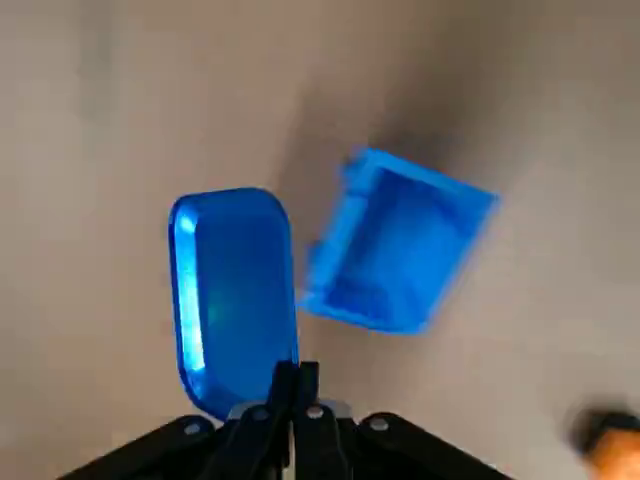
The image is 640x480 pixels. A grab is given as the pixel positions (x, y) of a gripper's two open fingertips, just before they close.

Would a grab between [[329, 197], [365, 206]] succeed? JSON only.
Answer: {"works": true}

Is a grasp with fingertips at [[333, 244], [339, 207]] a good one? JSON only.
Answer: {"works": false, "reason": "too_narrow"}

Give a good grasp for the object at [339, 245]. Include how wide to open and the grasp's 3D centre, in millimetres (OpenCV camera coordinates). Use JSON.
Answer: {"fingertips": [[317, 219], [355, 233]], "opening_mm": 38, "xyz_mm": [14, -14, 361]}

